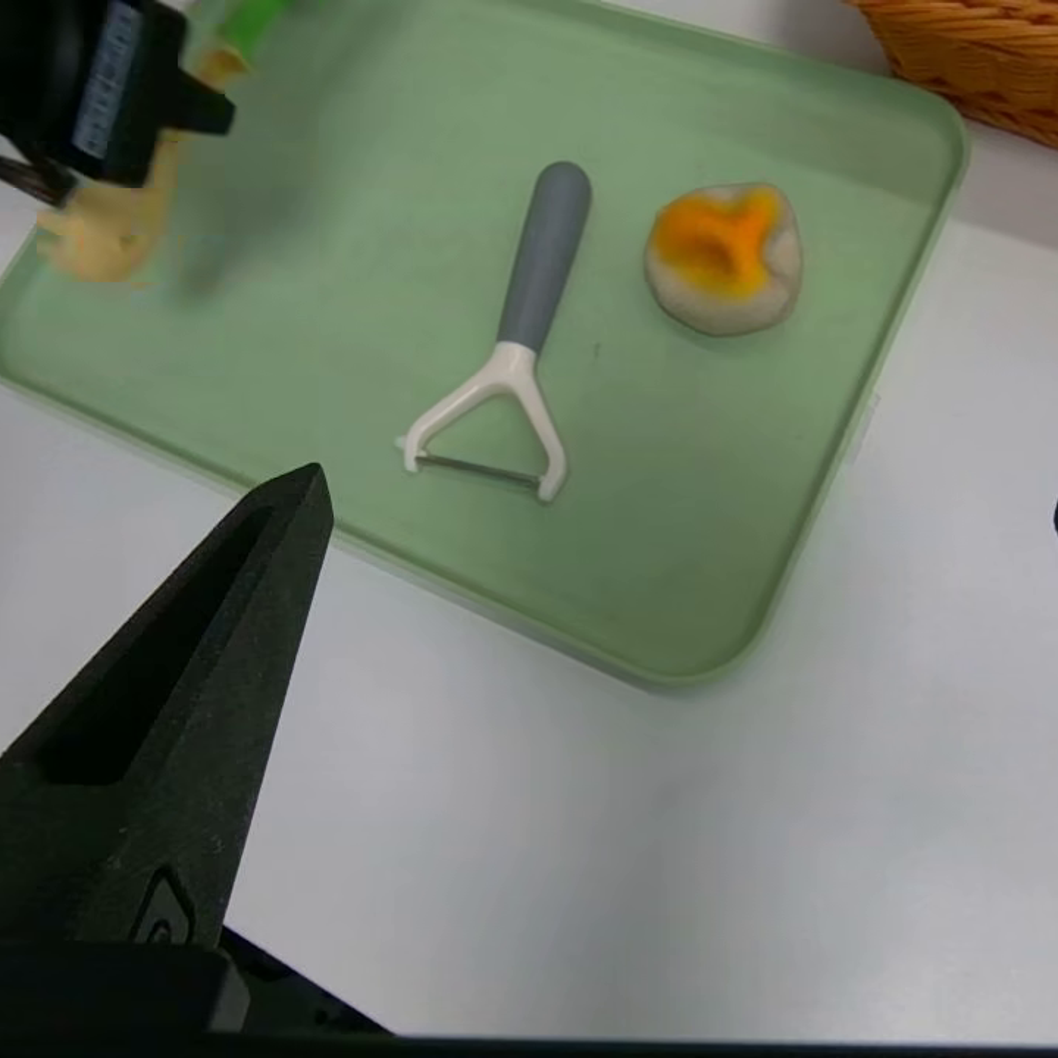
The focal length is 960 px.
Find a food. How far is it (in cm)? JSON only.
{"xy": [722, 244], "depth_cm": 34.6}
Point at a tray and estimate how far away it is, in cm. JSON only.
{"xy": [303, 321], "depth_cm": 41.5}
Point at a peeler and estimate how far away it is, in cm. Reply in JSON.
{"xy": [559, 203], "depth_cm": 38.9}
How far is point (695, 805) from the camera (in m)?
0.331
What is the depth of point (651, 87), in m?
0.425
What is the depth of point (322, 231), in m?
0.429
